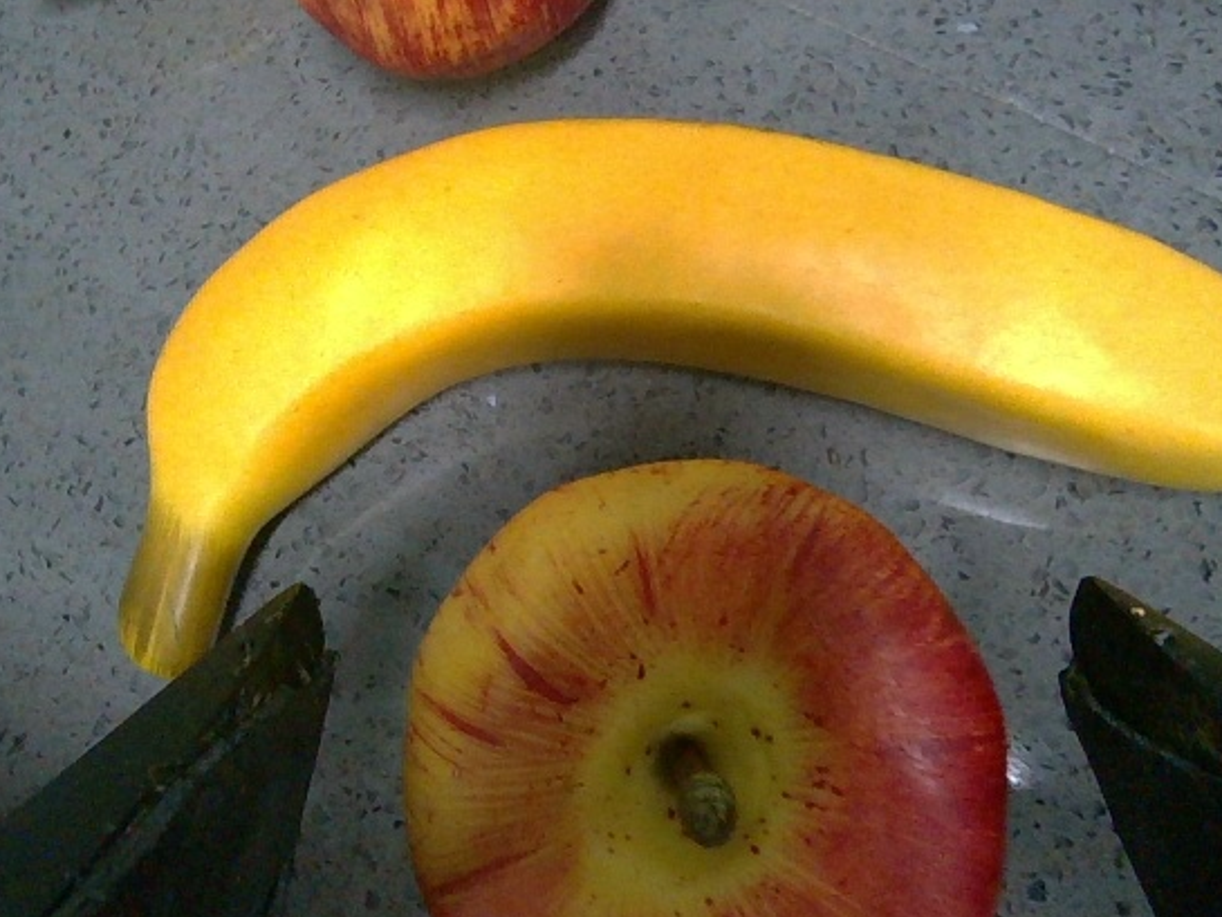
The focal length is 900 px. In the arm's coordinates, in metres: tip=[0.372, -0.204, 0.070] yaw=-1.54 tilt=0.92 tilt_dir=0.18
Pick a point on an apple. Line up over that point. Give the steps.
Apple: pixel (705, 707)
Where the gripper would land: (675, 593)
Offset right in the image ≈ 0.004 m
Offset up in the image ≈ -0.013 m
Image right, in the arm's axes = (cos(yaw), sin(yaw)) = (cos(-1.54), sin(-1.54)) = (0.031, -1.000)
Image up, in the arm's axes = (-sin(yaw), cos(yaw)) = (1.000, 0.031)
Move = offset right · image right + offset up · image up = 0.004 · (0.031, -1.000) + (-0.013) · (1.000, 0.031) = (-0.013, -0.004) m
Goal = tip + move = (0.372, -0.204) + (-0.013, -0.004) = (0.359, -0.208) m
Length of the move = √((-0.013)² + (-0.004)²) = 0.014 m
Lined up before moving (within 0.02 m)? 0.014 < 0.02, so yes
